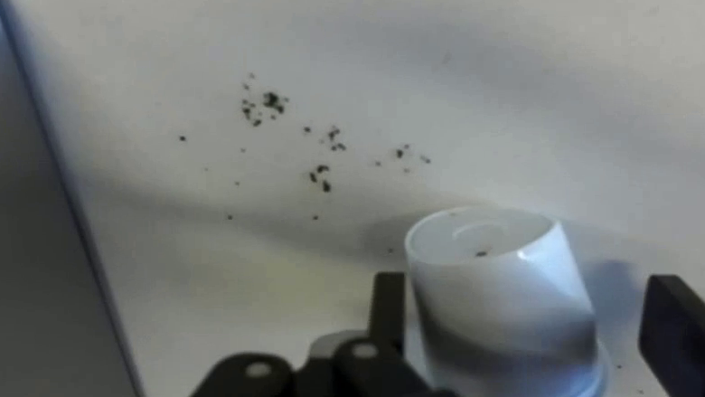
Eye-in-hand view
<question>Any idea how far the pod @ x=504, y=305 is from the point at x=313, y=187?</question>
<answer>0.063 m.</answer>
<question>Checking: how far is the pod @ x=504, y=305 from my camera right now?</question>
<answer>0.147 m.</answer>
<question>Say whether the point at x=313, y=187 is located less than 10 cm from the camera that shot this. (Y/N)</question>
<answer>N.</answer>
